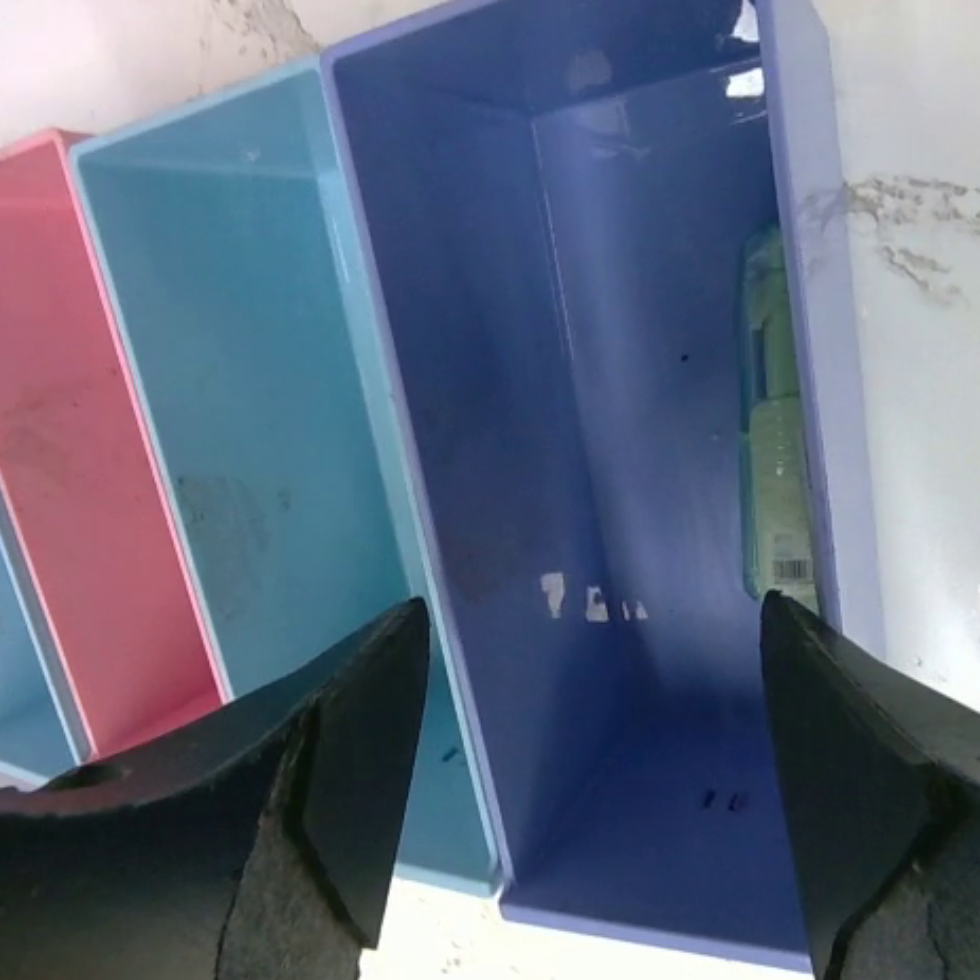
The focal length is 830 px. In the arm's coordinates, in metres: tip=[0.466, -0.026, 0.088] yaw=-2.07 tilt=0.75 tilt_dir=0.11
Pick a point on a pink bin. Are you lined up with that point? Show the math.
Pink bin: at (1, 233)
Where the gripper would land if it went straight down: (729, 514)
Error right in the picture ≈ -0.189 m
Error up in the picture ≈ 0.070 m
Picture right, in the arm's axes = (cos(yaw), sin(yaw)) = (cos(-2.07), sin(-2.07)) = (-0.479, -0.878)
Picture up, in the arm's axes = (-sin(yaw), cos(yaw)) = (0.878, -0.479)
Move = error right × picture right + error up × picture up = -0.189 × (-0.479, -0.878) + 0.070 × (0.878, -0.479) = (0.152, 0.132) m
New position = tip + move = (0.466, -0.026) + (0.152, 0.132) = (0.618, 0.106) m
Distance to move = √(0.152² + 0.132²) = 0.201 m
Lined up (within 0.02 m)? 0.201 ≥ 0.02, so no
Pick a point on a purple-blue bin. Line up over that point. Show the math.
Purple-blue bin: at (559, 159)
Where the gripper would land if it went straight down: (729, 514)
Error right in the picture ≈ -0.043 m
Error up in the picture ≈ 0.085 m
Picture right, in the arm's axes = (cos(yaw), sin(yaw)) = (cos(-2.07), sin(-2.07)) = (-0.479, -0.878)
Picture up, in the arm's axes = (-sin(yaw), cos(yaw)) = (0.878, -0.479)
Move = error right × picture right + error up × picture up = -0.043 × (-0.479, -0.878) + 0.085 × (0.878, -0.479) = (0.095, -0.003) m
New position = tip + move = (0.466, -0.026) + (0.095, -0.003) = (0.561, -0.029) m
Distance to move = √(0.095² + (-0.003)²) = 0.095 m
Lined up before the move (within 0.02 m)? 0.095 ≥ 0.02, so no
